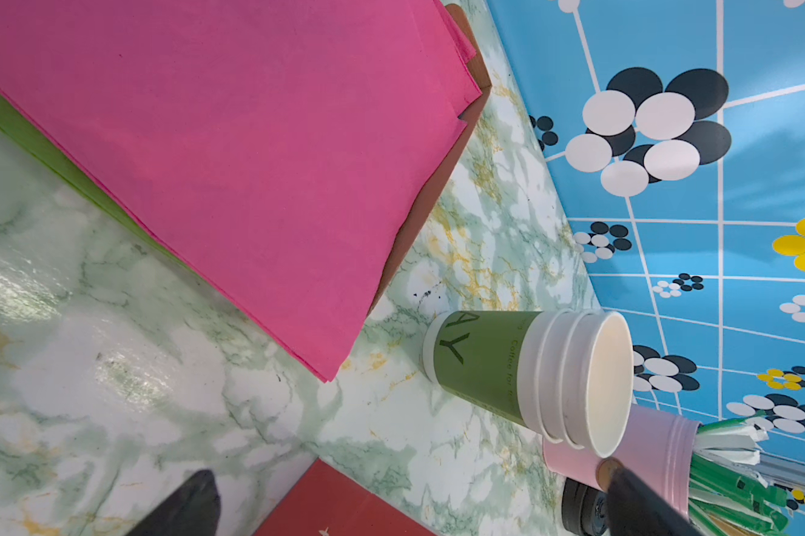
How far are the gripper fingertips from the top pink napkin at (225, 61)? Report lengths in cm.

16.6 centimetres

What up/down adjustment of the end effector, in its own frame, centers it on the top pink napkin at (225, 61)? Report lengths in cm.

8.1 centimetres up

